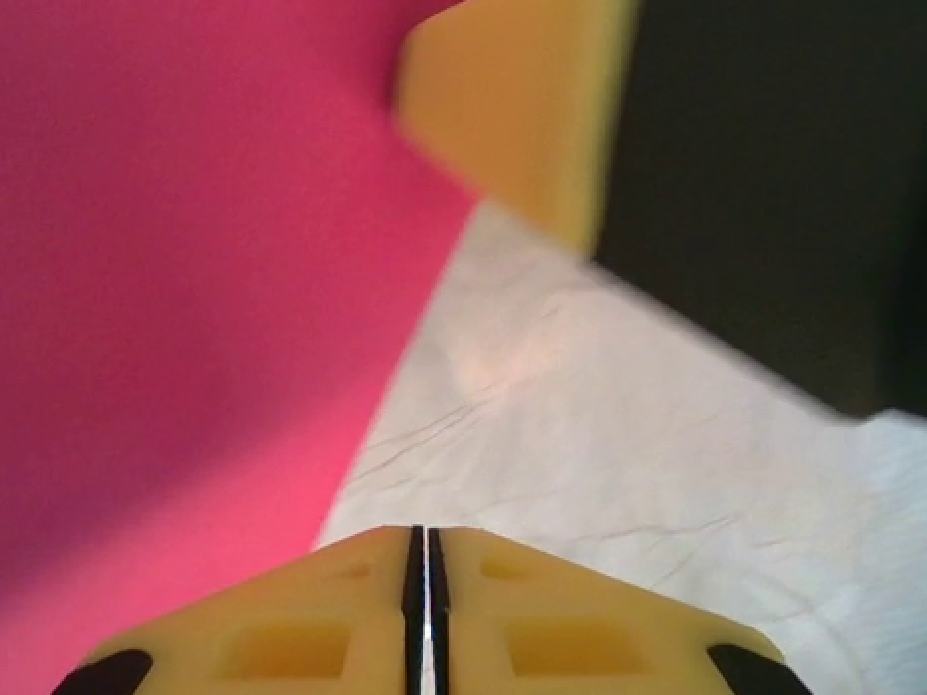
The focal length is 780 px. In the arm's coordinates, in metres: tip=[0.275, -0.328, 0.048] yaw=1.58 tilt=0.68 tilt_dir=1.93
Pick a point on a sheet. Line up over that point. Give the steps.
Sheet: at (94, 189)
Going straight down, the gripper lands at: (297, 466)
Error right in the image ≈ -0.026 m
Error up in the image ≈ 0.044 m
Image right, in the arm's axes = (cos(yaw), sin(yaw)) = (cos(1.58), sin(1.58)) = (-0.009, 1.000)
Image up, in the arm's axes = (-sin(yaw), cos(yaw)) = (-1.000, -0.009)
Move = error right * image right + error up * image up = -0.026 * (-0.009, 1.000) + 0.044 * (-1.000, -0.009) = (-0.044, -0.026) m
New position = tip + move = (0.275, -0.328) + (-0.044, -0.026) = (0.231, -0.354) m
Distance to move = sqrt((-0.044)^2 + (-0.026)^2) = 0.051 m
Lined up before the move (within 0.02 m)? 0.051 >= 0.02, so no
